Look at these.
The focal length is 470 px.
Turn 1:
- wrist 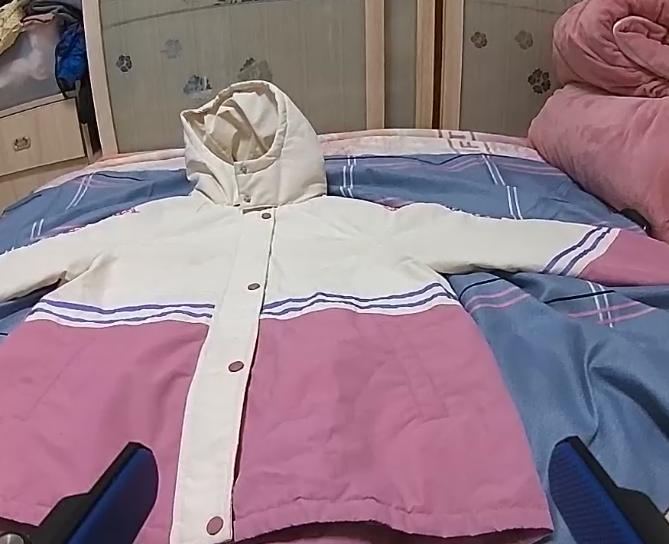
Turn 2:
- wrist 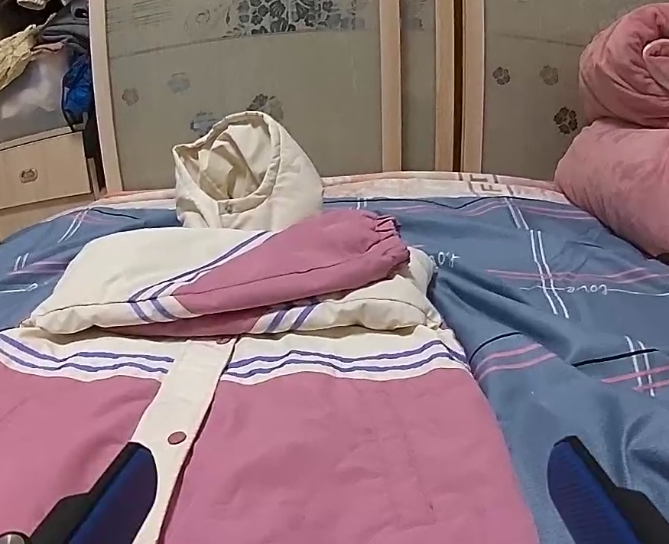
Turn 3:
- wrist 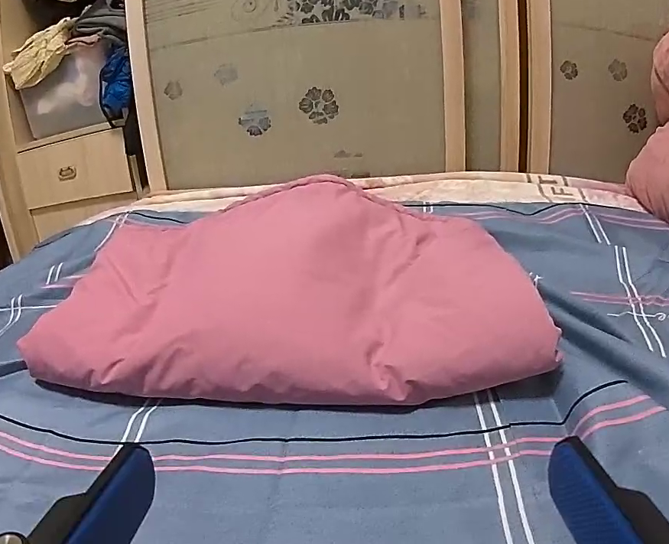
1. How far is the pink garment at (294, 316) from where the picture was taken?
42.6 centimeters
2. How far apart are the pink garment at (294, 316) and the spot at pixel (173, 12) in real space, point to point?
98.5 centimeters
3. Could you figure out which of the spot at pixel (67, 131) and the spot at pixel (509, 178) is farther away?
the spot at pixel (67, 131)
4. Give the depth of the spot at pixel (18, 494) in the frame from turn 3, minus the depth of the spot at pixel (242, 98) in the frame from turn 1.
-52.6 centimeters
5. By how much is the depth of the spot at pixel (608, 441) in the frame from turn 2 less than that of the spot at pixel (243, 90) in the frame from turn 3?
79.2 centimeters
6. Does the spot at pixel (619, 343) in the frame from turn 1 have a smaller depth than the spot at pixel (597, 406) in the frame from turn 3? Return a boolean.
false
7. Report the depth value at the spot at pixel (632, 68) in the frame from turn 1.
76.6 centimeters
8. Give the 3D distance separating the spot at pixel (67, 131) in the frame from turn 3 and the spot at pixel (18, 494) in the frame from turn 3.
123.7 centimeters
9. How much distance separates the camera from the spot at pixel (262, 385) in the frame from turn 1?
39.8 centimeters
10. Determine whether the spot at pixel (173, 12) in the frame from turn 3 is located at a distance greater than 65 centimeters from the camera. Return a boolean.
true
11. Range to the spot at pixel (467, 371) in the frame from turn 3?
37.8 centimeters
